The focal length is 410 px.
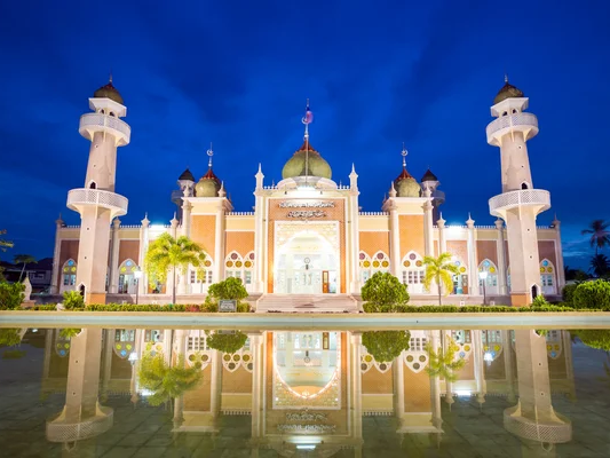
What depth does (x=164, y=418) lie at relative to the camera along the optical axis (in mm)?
3935

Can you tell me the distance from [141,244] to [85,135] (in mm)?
8966

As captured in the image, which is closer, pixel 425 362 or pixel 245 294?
pixel 425 362

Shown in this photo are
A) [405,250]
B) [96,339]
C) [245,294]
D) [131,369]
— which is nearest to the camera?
[131,369]

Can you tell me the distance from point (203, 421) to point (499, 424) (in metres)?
2.71

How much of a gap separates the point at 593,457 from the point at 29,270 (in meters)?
60.9

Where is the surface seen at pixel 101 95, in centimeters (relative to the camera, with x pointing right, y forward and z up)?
(-1255, 2595, 822)

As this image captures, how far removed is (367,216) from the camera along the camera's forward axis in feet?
96.7

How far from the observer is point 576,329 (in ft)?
48.3

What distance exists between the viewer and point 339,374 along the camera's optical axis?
20.4 ft

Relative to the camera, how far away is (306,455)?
3.05 m

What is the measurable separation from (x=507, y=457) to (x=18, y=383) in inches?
238

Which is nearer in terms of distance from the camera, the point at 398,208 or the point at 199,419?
the point at 199,419

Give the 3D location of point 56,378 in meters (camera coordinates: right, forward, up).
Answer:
(-3.56, 6.06, -2.15)

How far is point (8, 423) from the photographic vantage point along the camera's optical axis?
381 centimetres

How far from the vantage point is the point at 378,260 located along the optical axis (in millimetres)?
28958

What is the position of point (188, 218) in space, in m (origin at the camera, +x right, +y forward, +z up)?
(-8.27, 29.66, 0.77)

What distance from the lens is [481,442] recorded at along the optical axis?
3.19m

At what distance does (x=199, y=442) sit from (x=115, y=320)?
651 inches

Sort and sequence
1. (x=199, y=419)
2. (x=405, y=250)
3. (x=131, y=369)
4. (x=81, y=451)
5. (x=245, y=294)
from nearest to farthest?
(x=81, y=451) → (x=199, y=419) → (x=131, y=369) → (x=245, y=294) → (x=405, y=250)

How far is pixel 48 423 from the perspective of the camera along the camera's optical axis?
3.83 meters

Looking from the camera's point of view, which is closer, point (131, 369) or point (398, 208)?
point (131, 369)

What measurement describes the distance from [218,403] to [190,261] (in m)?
18.7
